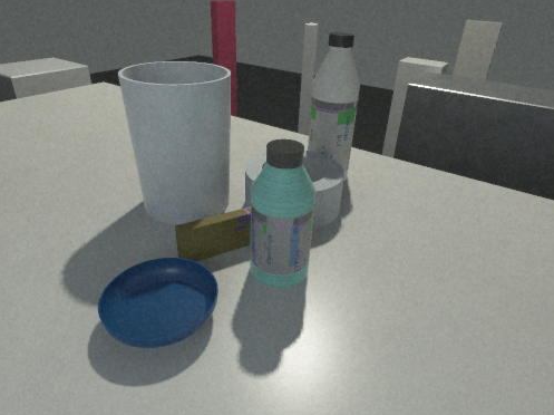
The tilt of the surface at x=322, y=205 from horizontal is 90°.
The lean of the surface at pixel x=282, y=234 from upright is 0°.
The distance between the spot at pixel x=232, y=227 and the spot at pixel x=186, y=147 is 4 in.
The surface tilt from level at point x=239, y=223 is 89°.
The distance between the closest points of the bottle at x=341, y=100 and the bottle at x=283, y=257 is 6 in.
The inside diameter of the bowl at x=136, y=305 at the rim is 3 in.
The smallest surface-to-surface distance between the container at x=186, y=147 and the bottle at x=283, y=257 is 3 in.
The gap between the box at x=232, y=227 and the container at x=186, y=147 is 2 in.
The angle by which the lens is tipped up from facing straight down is 59°.
